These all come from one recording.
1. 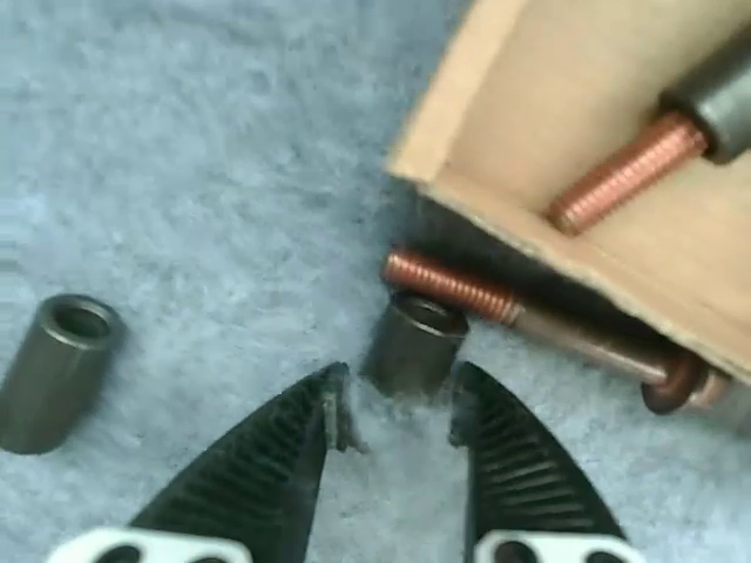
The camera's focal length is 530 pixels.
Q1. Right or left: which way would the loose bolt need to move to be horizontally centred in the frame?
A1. left

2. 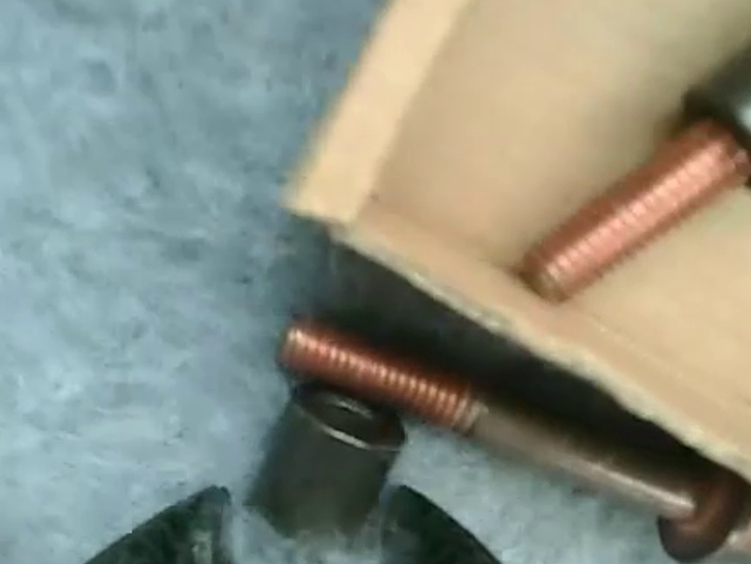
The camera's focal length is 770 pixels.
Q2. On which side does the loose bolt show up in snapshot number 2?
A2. right

